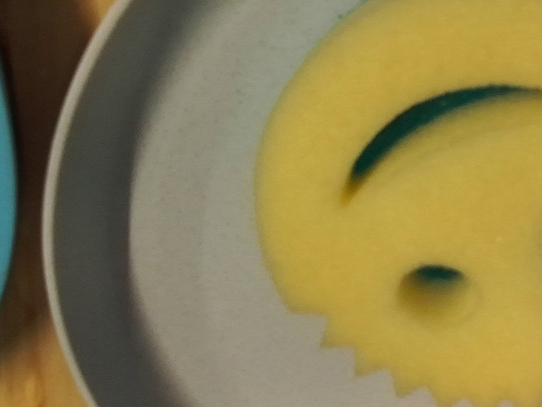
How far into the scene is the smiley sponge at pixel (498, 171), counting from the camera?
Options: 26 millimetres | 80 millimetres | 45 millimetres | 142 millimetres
142 millimetres
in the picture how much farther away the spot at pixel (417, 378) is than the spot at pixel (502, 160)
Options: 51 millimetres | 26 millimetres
26 millimetres
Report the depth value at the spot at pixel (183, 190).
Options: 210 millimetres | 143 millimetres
210 millimetres
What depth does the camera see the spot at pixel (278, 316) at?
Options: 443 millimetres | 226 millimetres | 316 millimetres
226 millimetres
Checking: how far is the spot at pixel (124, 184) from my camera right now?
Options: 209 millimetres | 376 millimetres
209 millimetres
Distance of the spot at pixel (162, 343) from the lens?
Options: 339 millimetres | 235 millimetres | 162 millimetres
235 millimetres
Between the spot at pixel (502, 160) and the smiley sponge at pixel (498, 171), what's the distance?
2 millimetres
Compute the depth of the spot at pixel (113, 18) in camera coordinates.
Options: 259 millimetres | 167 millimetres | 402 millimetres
167 millimetres
